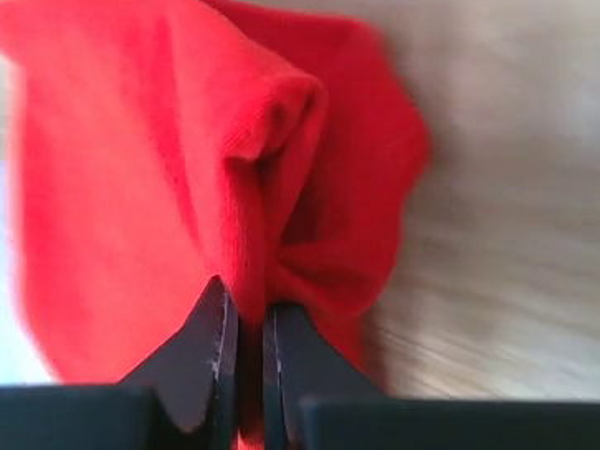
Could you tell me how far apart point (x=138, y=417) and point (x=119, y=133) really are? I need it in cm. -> 17.5 cm
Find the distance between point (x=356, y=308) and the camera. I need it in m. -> 0.140 m
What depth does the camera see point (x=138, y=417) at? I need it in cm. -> 4.0 cm
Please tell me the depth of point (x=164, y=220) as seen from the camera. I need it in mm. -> 199 mm
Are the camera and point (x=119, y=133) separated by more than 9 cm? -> yes
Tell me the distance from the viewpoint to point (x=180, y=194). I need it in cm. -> 18.4 cm
